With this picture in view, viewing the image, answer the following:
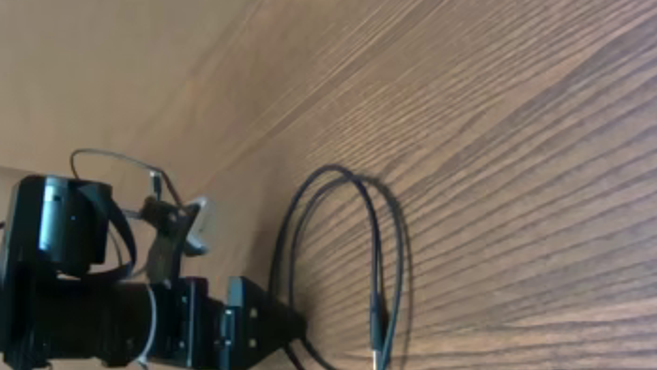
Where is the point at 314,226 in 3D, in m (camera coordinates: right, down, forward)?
(-0.013, 0.033, 0.499)

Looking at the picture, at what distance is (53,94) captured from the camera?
2.629ft

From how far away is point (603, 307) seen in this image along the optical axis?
11.83 inches

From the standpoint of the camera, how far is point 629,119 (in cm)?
30.1

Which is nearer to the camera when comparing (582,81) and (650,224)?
(650,224)

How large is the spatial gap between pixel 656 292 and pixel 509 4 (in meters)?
0.174

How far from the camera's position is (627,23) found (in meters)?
0.308

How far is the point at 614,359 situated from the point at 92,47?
0.631 meters

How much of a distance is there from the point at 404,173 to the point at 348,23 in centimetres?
14.6

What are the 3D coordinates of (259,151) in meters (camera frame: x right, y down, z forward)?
(-0.068, -0.033, 0.590)

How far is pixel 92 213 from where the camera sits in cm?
39.9

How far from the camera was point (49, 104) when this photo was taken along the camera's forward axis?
82.3 centimetres

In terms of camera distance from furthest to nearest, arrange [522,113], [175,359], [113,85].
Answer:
[113,85]
[175,359]
[522,113]

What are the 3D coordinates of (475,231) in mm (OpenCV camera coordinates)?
(83, 27, 366)

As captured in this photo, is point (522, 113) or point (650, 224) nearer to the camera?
point (650, 224)

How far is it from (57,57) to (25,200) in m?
0.397

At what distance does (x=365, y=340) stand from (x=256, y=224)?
188 millimetres

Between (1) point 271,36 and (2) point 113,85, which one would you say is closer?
(1) point 271,36

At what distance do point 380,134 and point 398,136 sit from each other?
0.068 ft

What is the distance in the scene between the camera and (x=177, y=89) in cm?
80.4

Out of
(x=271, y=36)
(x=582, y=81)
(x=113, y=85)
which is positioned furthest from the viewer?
(x=113, y=85)

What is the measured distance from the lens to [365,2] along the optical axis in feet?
1.575

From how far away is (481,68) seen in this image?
1.236 feet
